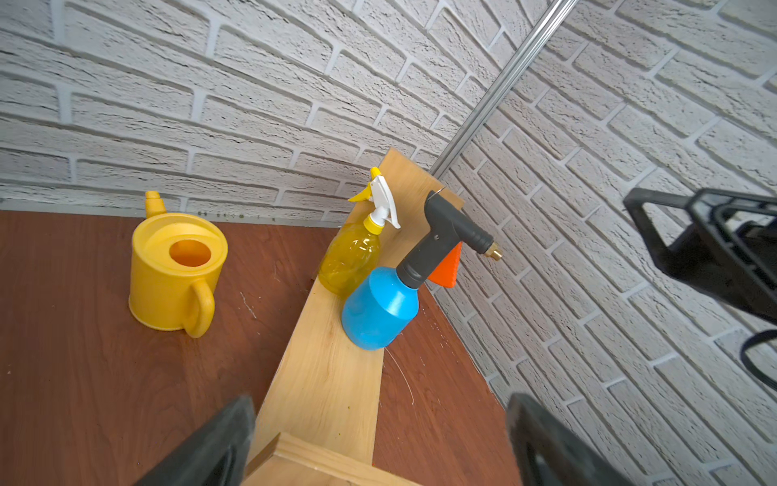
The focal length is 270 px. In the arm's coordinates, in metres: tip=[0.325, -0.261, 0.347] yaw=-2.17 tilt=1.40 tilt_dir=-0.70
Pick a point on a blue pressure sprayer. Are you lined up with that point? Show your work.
Blue pressure sprayer: pixel (381, 306)
Where the gripper would land, going straight down: below the image
Error right in the image ≈ 0.100 m
Error up in the image ≈ 0.211 m
Image right, in the arm's axes = (cos(yaw), sin(yaw)) = (cos(-2.17), sin(-2.17)) = (-0.564, -0.826)
Image up, in the arm's axes = (-sin(yaw), cos(yaw)) = (0.826, -0.564)
Move = error right × image right + error up × image up = 0.100 × (-0.564, -0.826) + 0.211 × (0.826, -0.564) = (0.118, -0.202) m
Target = tip + move = (0.325, -0.261) + (0.118, -0.202) = (0.443, -0.463) m
Distance to move = √(0.118² + (-0.202)²) = 0.234 m
Lined up (within 0.02 m)? 0.234 ≥ 0.02, so no
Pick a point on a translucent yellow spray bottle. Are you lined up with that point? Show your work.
Translucent yellow spray bottle: pixel (352, 255)
Where the gripper would land, going straight down: below the image
Error right in the image ≈ 0.052 m
Error up in the image ≈ 0.300 m
Image right, in the arm's axes = (cos(yaw), sin(yaw)) = (cos(-2.17), sin(-2.17)) = (-0.564, -0.826)
Image up, in the arm's axes = (-sin(yaw), cos(yaw)) = (0.826, -0.564)
Move = error right × image right + error up × image up = 0.052 × (-0.564, -0.826) + 0.300 × (0.826, -0.564) = (0.218, -0.212) m
Target = tip + move = (0.325, -0.261) + (0.218, -0.212) = (0.543, -0.473) m
Distance to move = √(0.218² + (-0.212)²) = 0.304 m
Lined up (within 0.02 m)? 0.304 ≥ 0.02, so no
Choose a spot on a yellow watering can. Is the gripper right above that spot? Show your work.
Yellow watering can: pixel (179, 244)
Where the gripper would land, going straight down: below the image
Error right in the image ≈ -0.160 m
Error up in the image ≈ 0.221 m
Image right, in the arm's axes = (cos(yaw), sin(yaw)) = (cos(-2.17), sin(-2.17)) = (-0.564, -0.826)
Image up, in the arm's axes = (-sin(yaw), cos(yaw)) = (0.826, -0.564)
Move = error right × image right + error up × image up = -0.160 × (-0.564, -0.826) + 0.221 × (0.826, -0.564) = (0.273, 0.008) m
Target = tip + move = (0.325, -0.261) + (0.273, 0.008) = (0.598, -0.253) m
Distance to move = √(0.273² + 0.008²) = 0.273 m
Lined up (within 0.02 m)? 0.273 ≥ 0.02, so no
